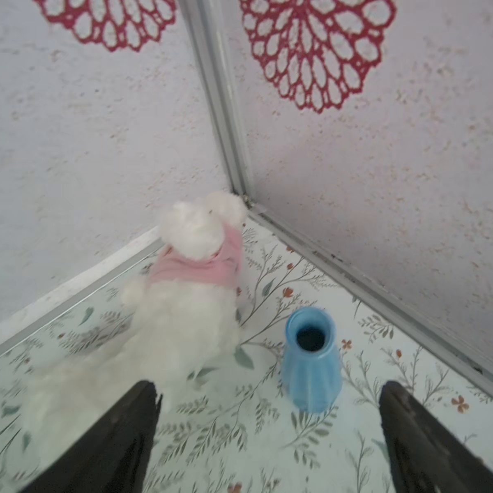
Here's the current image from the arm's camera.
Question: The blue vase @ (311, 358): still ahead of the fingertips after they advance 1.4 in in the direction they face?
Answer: Yes

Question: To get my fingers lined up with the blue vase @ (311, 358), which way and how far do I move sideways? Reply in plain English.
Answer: To be in line with the blue vase @ (311, 358), the fingertips should slide 1.2 in right.

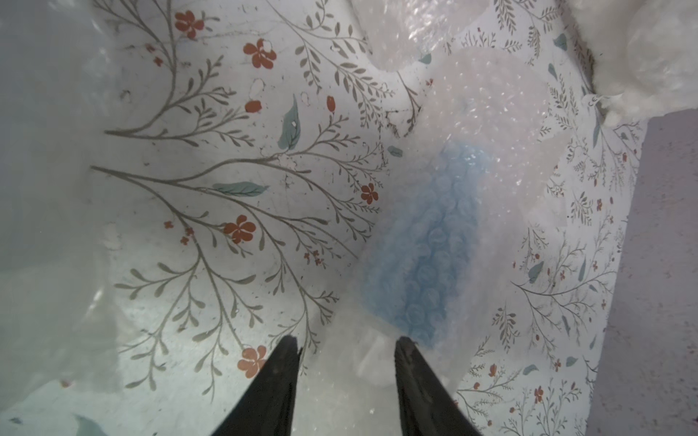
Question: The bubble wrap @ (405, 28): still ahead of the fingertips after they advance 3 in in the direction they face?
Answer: Yes

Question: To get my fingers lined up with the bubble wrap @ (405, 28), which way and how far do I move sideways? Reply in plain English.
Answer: To be in line with the bubble wrap @ (405, 28), the fingertips should slide 1.5 in right.

